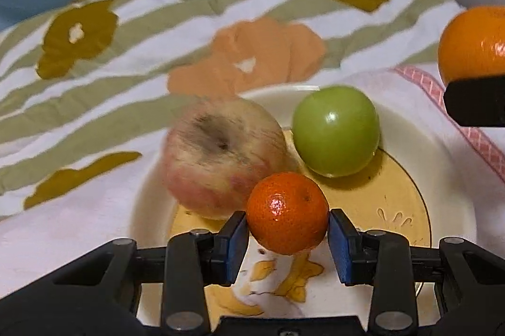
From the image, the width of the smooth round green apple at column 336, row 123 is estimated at 2.1in.
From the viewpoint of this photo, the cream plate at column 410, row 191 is 8.4in away.
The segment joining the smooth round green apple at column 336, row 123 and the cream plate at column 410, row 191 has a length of 2.6in.
